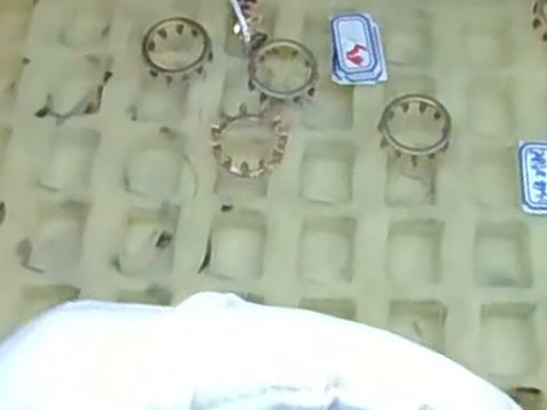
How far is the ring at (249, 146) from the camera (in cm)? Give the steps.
Edges: (210, 138), (288, 138)
Actual size ≈ 2.3 cm
Apparent size = 288 - 210 = 78 px
Focal length ≈ 890 px
Depth = focal length · actual size / apparent size = 890 · 2.3 / 78 = 26.2 cm
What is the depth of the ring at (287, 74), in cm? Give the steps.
Edges: (247, 70), (318, 70)
Actual size ≈ 2.2 cm
Apparent size = 318 - 247 = 71 px
Depth = focal length · actual size / apparent size = 890 · 2.2 / 71 = 27.6 cm
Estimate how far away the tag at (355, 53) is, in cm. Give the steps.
Edges: (358, 12), (358, 86)
Actual size ≈ 2.4 cm
Apparent size = 86 - 12 = 74 px
Depth = focal length · actual size / apparent size = 890 · 2.4 / 74 = 28.9 cm
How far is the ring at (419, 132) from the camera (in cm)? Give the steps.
Edges: (377, 128), (452, 128)
Actual size ≈ 2.3 cm
Apparent size = 452 - 377 = 75 px
Depth = focal length · actual size / apparent size = 890 · 2.3 / 75 = 27.3 cm
